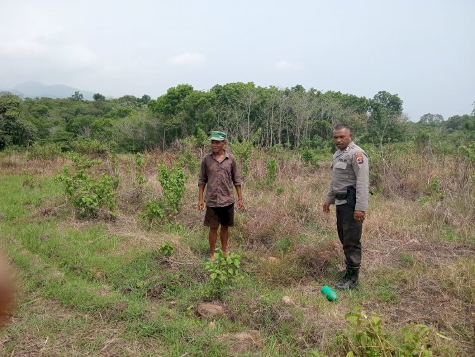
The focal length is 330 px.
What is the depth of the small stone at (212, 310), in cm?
304.3
